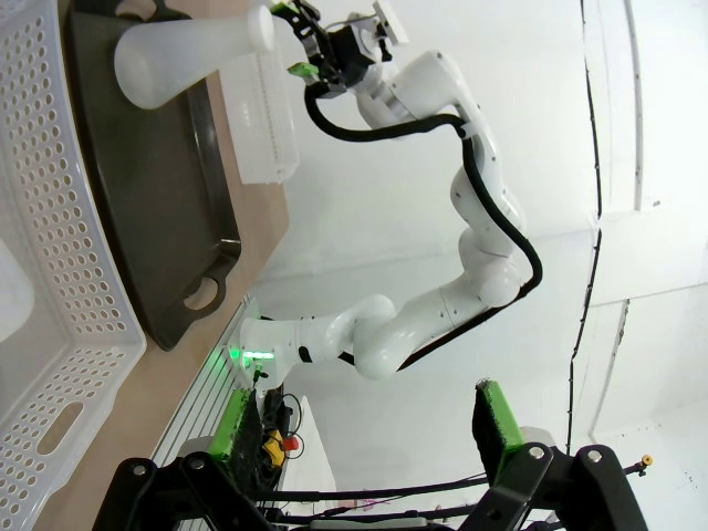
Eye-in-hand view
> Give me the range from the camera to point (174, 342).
Around 41 cm
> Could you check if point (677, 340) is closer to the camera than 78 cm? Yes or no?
No
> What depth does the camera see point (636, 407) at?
Around 209 cm
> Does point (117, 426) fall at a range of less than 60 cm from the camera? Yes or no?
Yes
